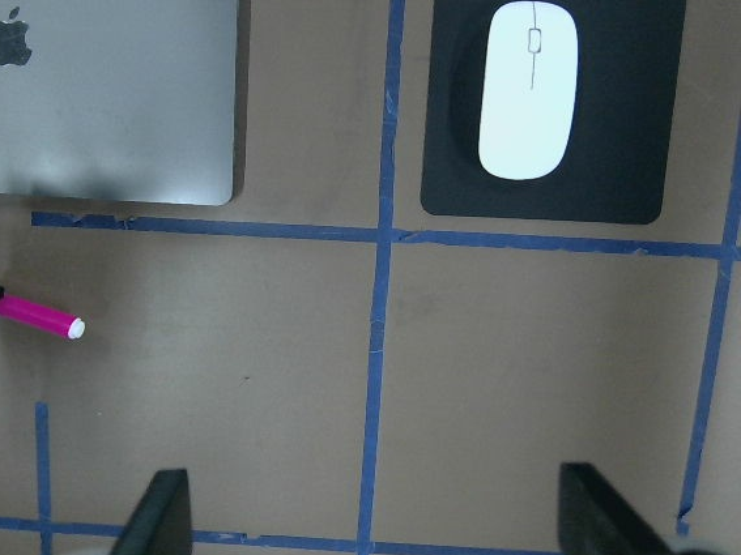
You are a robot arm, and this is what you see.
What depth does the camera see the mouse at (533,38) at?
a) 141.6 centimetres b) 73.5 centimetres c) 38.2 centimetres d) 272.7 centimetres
c)
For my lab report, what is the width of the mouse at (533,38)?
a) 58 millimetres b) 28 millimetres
a)
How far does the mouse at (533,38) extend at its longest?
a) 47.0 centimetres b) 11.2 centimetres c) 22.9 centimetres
b)
